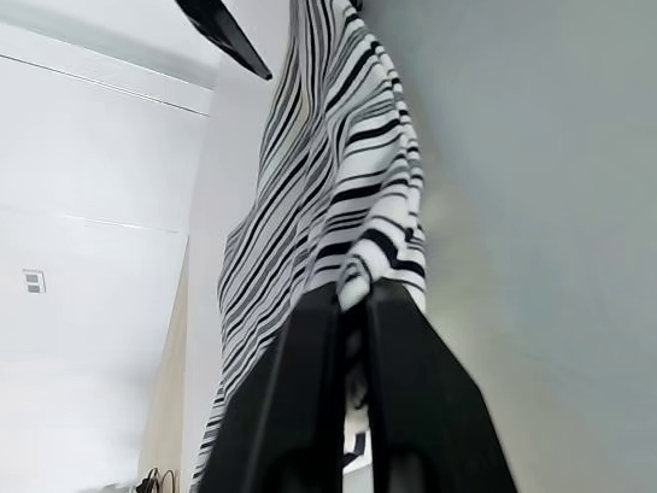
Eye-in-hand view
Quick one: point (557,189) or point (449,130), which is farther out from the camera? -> point (449,130)
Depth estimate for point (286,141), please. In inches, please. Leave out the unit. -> 9.0
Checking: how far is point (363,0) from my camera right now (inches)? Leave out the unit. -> 7.8
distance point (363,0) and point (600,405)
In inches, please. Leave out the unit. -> 8.0
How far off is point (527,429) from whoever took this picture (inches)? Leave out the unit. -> 3.2
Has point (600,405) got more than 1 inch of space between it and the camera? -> Yes.
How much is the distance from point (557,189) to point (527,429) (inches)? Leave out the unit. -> 2.3
